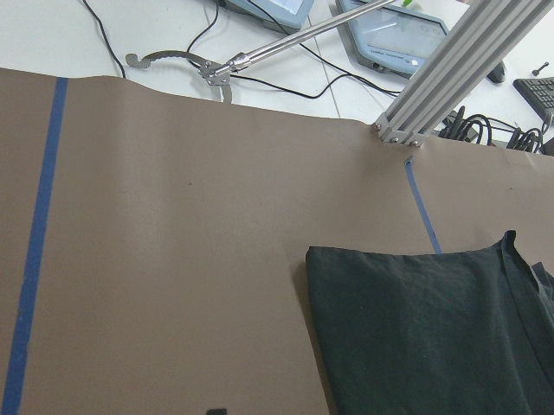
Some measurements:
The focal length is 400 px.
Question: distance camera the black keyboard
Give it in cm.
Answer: Around 101.1 centimeters

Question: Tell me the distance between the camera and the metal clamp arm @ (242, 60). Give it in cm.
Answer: Around 63.0 centimeters

